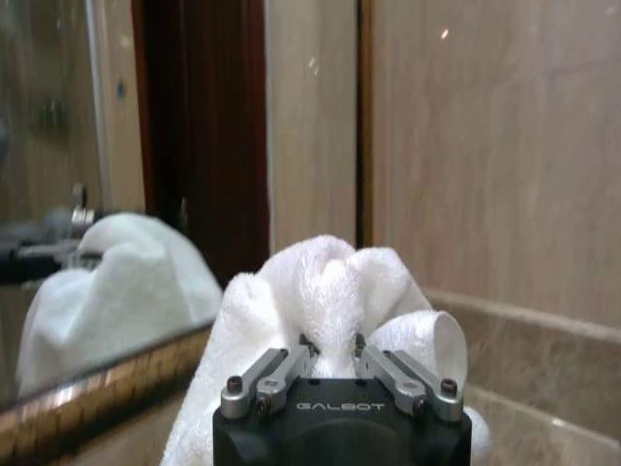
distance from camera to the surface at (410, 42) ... 63 cm
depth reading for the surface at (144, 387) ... 29 cm
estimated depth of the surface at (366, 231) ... 57 cm
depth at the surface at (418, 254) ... 64 cm
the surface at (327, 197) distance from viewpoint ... 78 cm
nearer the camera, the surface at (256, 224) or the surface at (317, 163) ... The surface at (317, 163)
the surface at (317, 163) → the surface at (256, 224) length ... 25 cm
